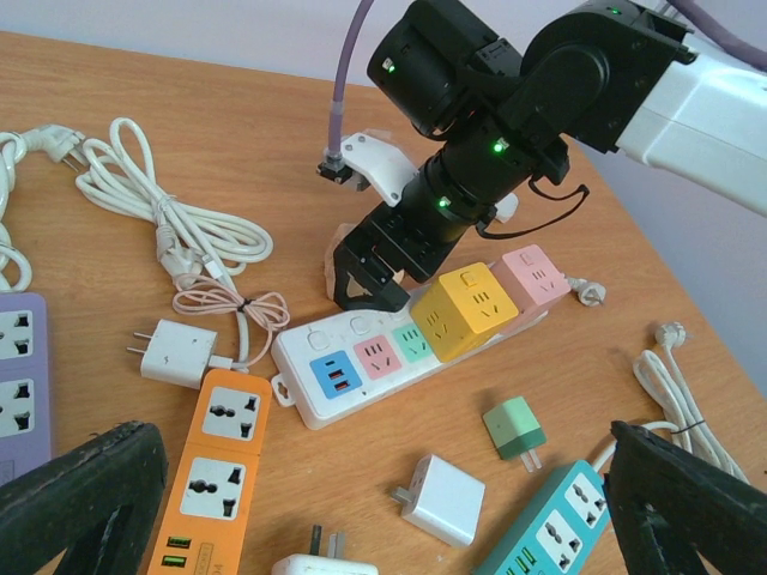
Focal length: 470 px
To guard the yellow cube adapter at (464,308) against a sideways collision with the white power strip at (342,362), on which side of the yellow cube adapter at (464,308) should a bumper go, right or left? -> left
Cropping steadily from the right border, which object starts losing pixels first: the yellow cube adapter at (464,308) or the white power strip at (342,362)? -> the yellow cube adapter
